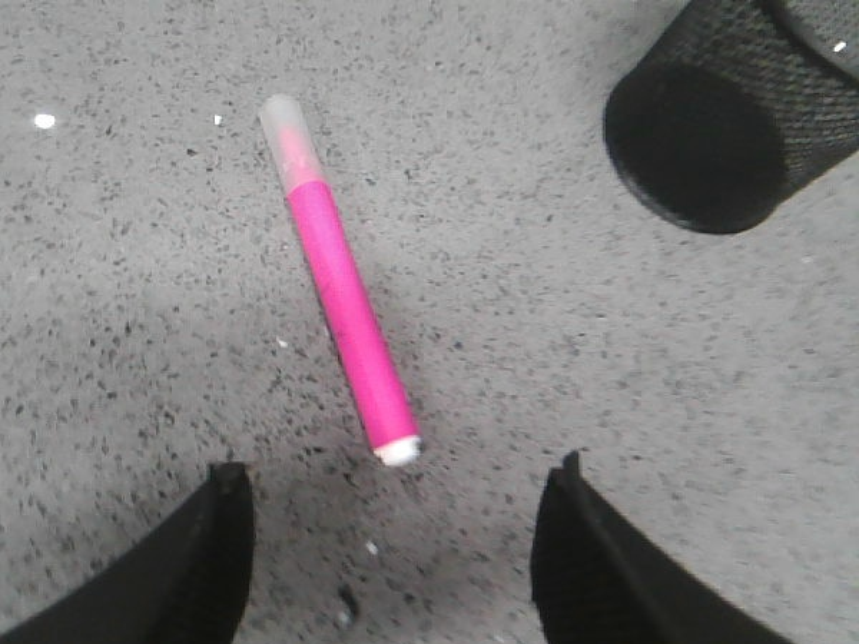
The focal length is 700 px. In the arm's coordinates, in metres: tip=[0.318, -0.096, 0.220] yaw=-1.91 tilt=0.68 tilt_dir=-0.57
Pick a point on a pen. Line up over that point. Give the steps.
Pen: pixel (387, 415)
Going straight down, the gripper lands at: (323, 521)
Offset right in the image ≈ 0.017 m
Offset up in the image ≈ 0.031 m
Image right, in the arm's axes = (cos(yaw), sin(yaw)) = (cos(-1.91), sin(-1.91)) = (-0.333, -0.943)
Image up, in the arm's axes = (-sin(yaw), cos(yaw)) = (0.943, -0.333)
Move = offset right × image right + offset up × image up = 0.017 × (-0.333, -0.943) + 0.031 × (0.943, -0.333) = (0.024, -0.026) m
Target = tip + move = (0.318, -0.096) + (0.024, -0.026) = (0.342, -0.122) m
Length of the move = √(0.024² + (-0.026)²) = 0.035 m
Lined up already (within 0.02 m)? 0.035 ≥ 0.02, so no
